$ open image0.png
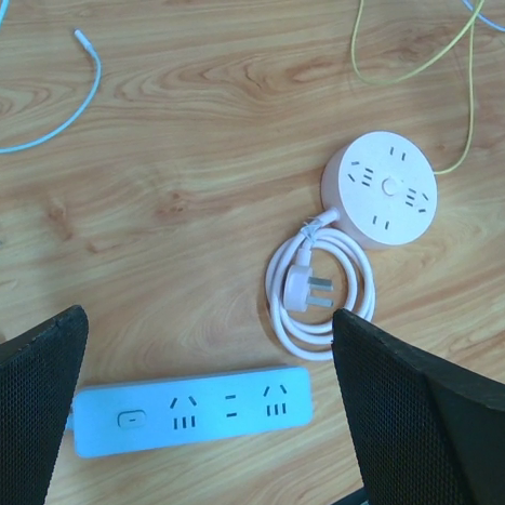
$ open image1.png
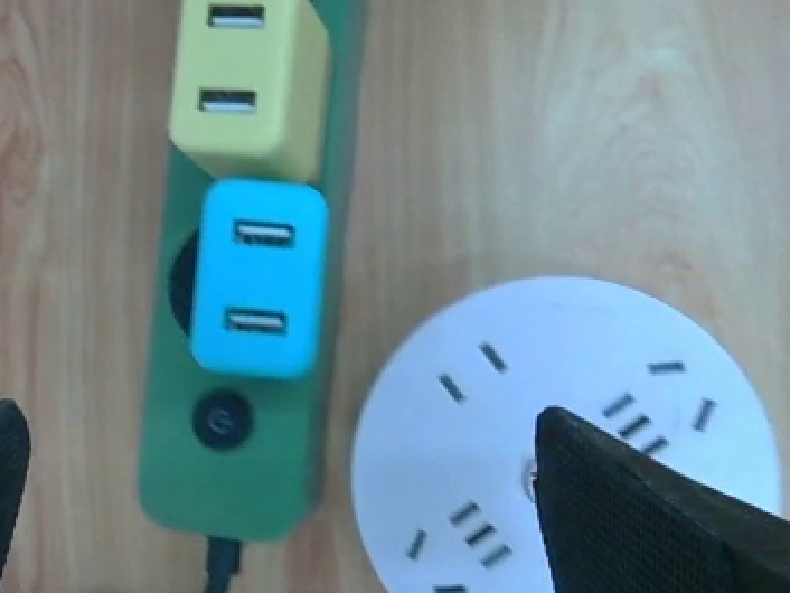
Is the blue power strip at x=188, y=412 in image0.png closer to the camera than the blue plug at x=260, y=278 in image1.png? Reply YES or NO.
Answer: NO
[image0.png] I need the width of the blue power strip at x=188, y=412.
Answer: Roughly 1.7 inches
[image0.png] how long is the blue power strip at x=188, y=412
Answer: Roughly 6.7 inches
